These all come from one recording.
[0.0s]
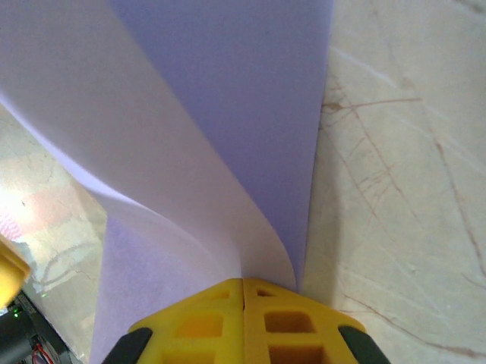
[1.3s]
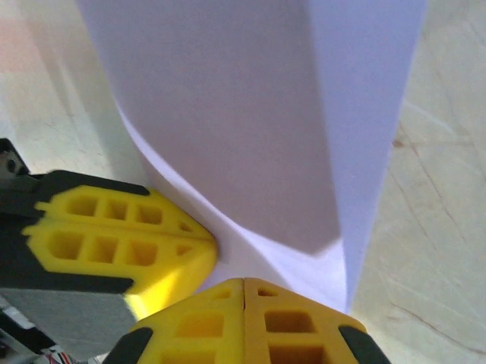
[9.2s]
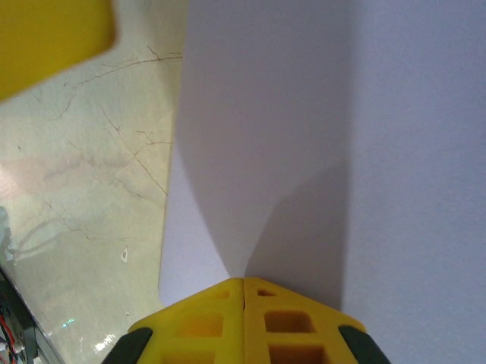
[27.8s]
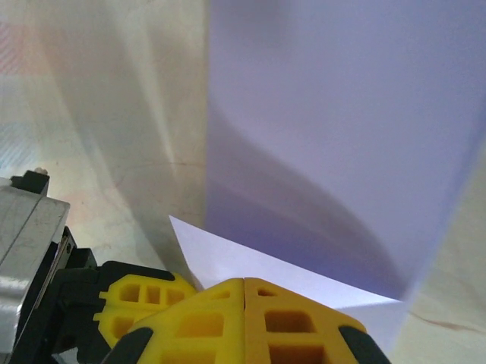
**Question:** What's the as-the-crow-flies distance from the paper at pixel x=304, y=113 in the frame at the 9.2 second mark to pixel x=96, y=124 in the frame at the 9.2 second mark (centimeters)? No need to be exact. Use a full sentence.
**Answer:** Measured point to point, the paper at pixel x=304, y=113 in the frame at the 9.2 second mark and pixel x=96, y=124 in the frame at the 9.2 second mark are 10 cm apart.

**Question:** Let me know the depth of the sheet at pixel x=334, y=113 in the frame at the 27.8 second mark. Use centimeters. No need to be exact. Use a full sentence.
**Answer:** The sheet at pixel x=334, y=113 in the frame at the 27.8 second mark lies at roughly 9 cm from the camera.

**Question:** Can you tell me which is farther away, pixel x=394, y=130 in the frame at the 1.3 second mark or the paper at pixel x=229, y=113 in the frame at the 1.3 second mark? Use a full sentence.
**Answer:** Comparing how far pixel x=394, y=130 in the frame at the 1.3 second mark and the paper at pixel x=229, y=113 in the frame at the 1.3 second mark are from the camera, the farther is the paper at pixel x=229, y=113 in the frame at the 1.3 second mark.

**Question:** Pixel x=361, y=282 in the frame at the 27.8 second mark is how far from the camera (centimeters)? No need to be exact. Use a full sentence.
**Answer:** The camera sees pixel x=361, y=282 in the frame at the 27.8 second mark at a depth of 10 cm.

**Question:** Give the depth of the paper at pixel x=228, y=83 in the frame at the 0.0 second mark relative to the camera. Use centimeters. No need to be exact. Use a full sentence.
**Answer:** Measured from the camera, the paper at pixel x=228, y=83 in the frame at the 0.0 second mark is 6 cm away.

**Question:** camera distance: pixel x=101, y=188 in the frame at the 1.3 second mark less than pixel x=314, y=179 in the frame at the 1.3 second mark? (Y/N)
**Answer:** N

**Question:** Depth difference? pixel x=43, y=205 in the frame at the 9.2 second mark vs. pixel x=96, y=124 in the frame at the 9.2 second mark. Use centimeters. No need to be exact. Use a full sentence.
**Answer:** Depth-wise, pixel x=43, y=205 in the frame at the 9.2 second mark exceeds pixel x=96, y=124 in the frame at the 9.2 second mark by 7 cm.

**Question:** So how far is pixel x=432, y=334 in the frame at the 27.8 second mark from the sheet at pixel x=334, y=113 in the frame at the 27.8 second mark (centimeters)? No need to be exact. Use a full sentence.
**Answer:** distance from pixel x=432, y=334 in the frame at the 27.8 second mark to the sheet at pixel x=334, y=113 in the frame at the 27.8 second mark is roughly 7 cm

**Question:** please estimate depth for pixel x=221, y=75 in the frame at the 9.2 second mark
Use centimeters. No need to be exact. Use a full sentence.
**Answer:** Pixel x=221, y=75 in the frame at the 9.2 second mark sits 8 cm from the camera.

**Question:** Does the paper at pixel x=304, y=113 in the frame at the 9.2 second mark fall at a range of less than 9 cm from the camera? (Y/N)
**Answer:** Y

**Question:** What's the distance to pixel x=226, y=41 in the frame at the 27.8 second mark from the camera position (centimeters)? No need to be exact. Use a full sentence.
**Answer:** The camera is separated from pixel x=226, y=41 in the frame at the 27.8 second mark by 12 cm.

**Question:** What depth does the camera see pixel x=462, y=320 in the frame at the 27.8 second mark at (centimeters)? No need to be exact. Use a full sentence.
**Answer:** From the lens, pixel x=462, y=320 in the frame at the 27.8 second mark is about 8 cm away.

